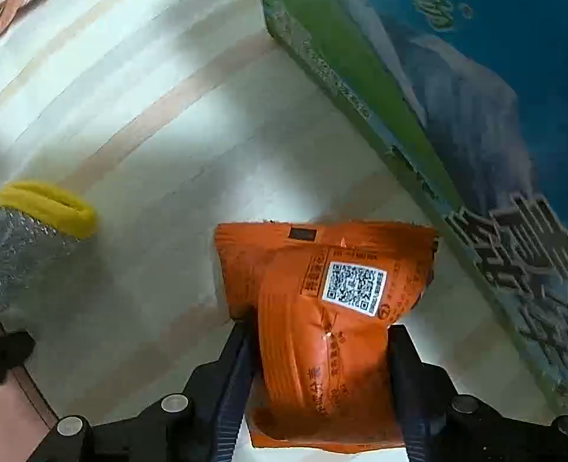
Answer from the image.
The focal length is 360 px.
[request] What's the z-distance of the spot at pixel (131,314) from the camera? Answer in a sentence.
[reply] Measured from the camera, the spot at pixel (131,314) is 131 millimeters away.
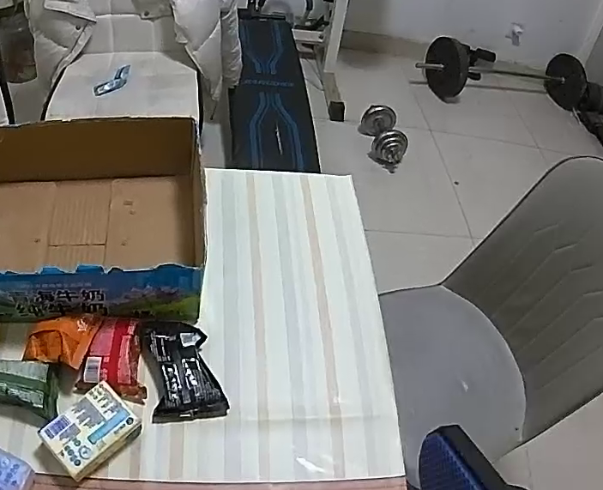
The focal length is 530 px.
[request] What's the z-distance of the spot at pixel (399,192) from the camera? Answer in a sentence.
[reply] Measured from the camera, the spot at pixel (399,192) is 1783 millimeters away.
